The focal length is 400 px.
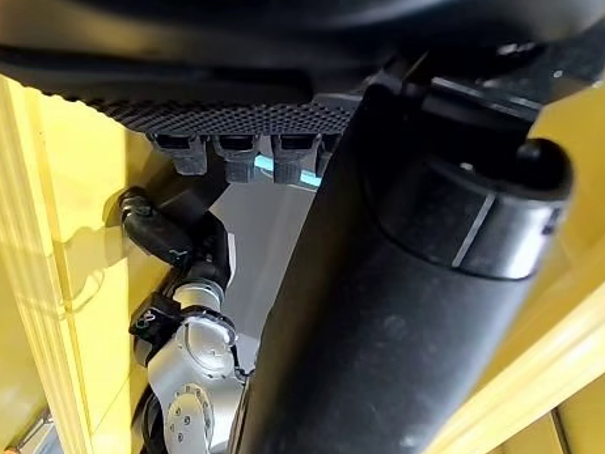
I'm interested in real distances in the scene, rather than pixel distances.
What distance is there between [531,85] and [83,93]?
7.0 centimetres

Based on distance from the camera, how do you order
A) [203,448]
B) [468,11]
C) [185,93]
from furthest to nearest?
[203,448] → [185,93] → [468,11]

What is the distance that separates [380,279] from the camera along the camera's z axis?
0.202ft

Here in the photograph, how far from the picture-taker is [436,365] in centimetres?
6.7

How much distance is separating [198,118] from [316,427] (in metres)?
0.070

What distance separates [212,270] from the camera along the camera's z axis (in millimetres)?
398

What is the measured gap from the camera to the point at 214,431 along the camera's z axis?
0.885ft

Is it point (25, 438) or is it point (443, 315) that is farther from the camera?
point (25, 438)

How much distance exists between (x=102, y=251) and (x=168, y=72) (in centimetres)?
37.5

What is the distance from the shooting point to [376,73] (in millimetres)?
61

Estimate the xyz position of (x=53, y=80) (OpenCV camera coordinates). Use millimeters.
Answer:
(-40, -24, 61)

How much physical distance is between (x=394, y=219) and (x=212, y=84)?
0.038 meters

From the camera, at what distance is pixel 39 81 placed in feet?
0.200

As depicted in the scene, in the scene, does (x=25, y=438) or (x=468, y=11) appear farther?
(x=25, y=438)

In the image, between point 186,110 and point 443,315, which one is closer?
point 443,315

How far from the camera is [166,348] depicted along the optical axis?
324 millimetres

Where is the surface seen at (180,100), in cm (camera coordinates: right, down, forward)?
(-2.3, -2.4, 7.2)

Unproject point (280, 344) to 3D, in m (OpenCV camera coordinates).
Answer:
(-0.004, 0.023, 0.080)

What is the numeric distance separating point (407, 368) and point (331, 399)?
1.6 cm

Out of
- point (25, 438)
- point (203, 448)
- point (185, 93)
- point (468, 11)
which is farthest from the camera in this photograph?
point (25, 438)

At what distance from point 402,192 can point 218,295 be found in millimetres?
351

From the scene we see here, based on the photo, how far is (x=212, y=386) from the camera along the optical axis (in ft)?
0.966

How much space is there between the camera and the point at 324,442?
81 millimetres
